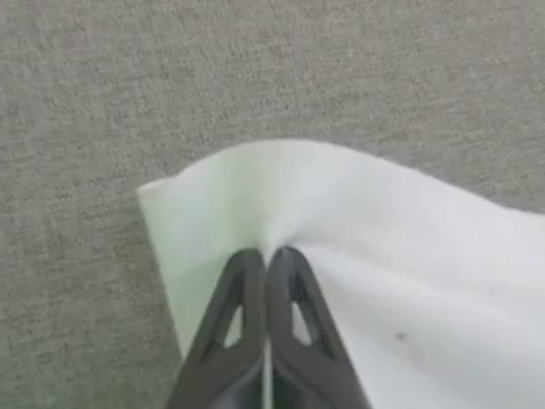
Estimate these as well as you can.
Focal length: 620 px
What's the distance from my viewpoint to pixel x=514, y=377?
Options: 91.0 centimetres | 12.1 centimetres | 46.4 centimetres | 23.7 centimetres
12.1 centimetres
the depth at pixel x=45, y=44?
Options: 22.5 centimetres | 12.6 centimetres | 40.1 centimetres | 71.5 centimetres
12.6 centimetres
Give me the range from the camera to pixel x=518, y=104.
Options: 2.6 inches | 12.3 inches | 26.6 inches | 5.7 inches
5.7 inches
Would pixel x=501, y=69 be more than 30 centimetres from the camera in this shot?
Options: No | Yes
No
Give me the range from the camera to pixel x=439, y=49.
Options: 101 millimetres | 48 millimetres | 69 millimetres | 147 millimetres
147 millimetres
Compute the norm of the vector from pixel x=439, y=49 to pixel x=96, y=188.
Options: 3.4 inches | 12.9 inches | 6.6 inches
3.4 inches
